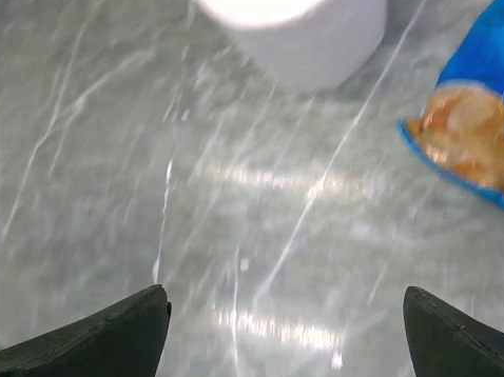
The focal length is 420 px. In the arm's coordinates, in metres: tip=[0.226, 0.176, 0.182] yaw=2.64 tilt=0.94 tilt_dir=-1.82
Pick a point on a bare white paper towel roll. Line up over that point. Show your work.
Bare white paper towel roll: at (310, 42)
Going straight down, the gripper lands at: (371, 276)
Offset right in the image: about -0.023 m
Offset up in the image: about 0.147 m
Image right, in the arm's axes = (cos(yaw), sin(yaw)) = (cos(2.64), sin(2.64)) = (-0.877, 0.481)
Image up, in the arm's axes = (-sin(yaw), cos(yaw)) = (-0.481, -0.877)
Move = offset right * image right + offset up * image up = -0.023 * (-0.877, 0.481) + 0.147 * (-0.481, -0.877) = (-0.051, -0.140) m
New position = tip + move = (0.226, 0.176) + (-0.051, -0.140) = (0.175, 0.036) m
Length of the move = sqrt((-0.051)^2 + (-0.140)^2) = 0.149 m
Lined up before moving (within 0.02 m)? 0.149 >= 0.02, so no
